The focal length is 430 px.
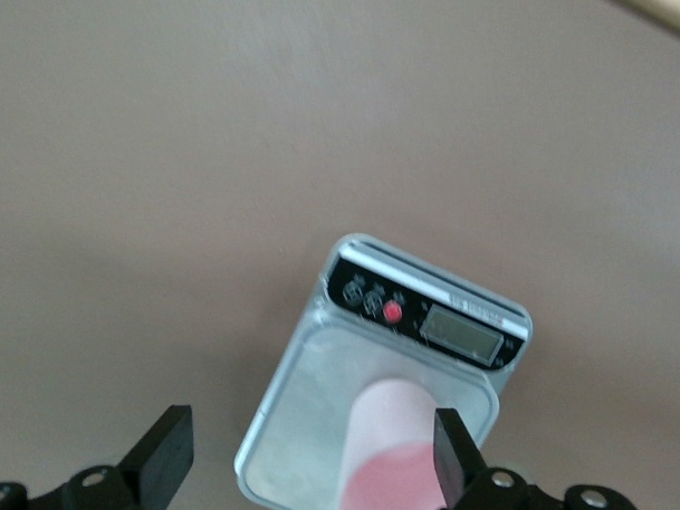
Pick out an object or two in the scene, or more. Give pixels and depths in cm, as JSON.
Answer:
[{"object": "pink cup", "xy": [392, 450], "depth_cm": 21.3}]

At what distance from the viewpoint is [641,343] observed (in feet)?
1.03

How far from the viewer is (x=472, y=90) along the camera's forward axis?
278mm

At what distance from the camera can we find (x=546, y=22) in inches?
10.61

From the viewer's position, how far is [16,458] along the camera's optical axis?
1.091ft

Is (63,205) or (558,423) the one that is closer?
(63,205)

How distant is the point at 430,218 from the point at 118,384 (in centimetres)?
25.8

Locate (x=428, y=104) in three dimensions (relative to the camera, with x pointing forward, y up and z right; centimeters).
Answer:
(28.0, 9.8, 5.7)

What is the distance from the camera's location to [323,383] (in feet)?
0.93

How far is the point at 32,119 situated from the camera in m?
0.28

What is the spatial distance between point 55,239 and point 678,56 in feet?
1.41

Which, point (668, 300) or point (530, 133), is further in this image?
point (668, 300)

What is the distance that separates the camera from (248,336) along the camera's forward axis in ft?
1.02

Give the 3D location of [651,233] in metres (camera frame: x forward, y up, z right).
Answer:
(0.297, 0.015, 0.216)

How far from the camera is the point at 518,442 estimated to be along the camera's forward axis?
330mm

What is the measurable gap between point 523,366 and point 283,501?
0.20 m

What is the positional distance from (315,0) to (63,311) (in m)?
0.27

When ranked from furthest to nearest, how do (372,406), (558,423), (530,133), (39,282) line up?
(558,423)
(39,282)
(530,133)
(372,406)
